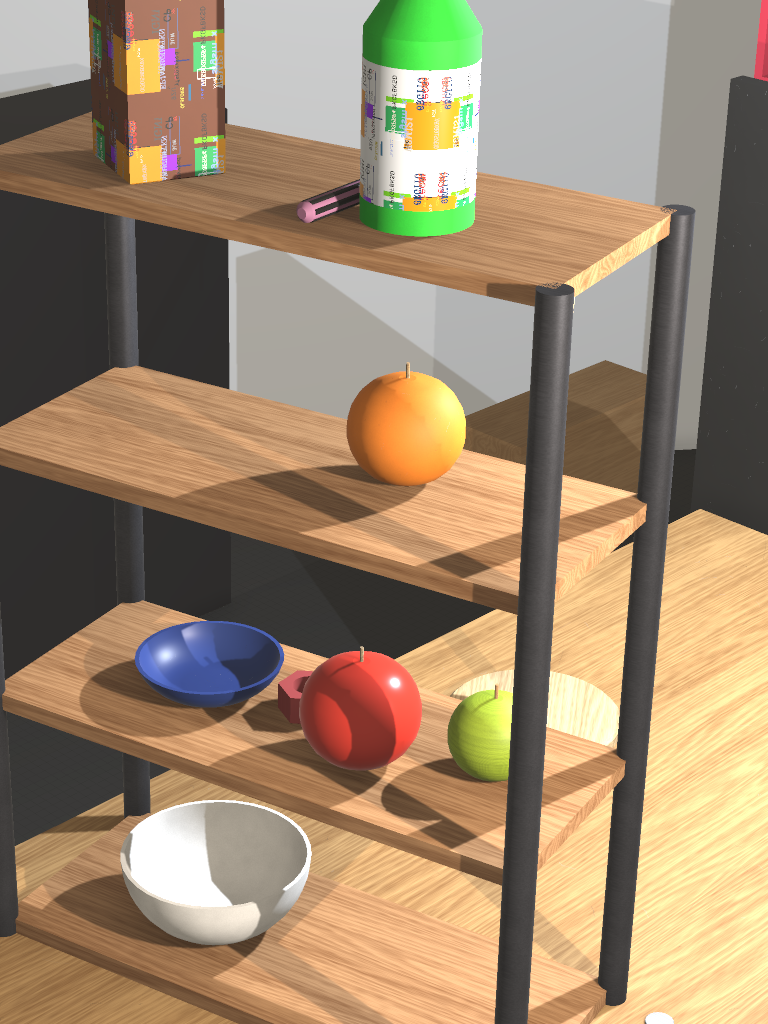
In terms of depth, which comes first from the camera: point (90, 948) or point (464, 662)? point (90, 948)
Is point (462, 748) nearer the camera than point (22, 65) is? yep
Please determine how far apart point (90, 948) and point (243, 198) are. 0.59 m
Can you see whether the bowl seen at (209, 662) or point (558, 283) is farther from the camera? the bowl seen at (209, 662)
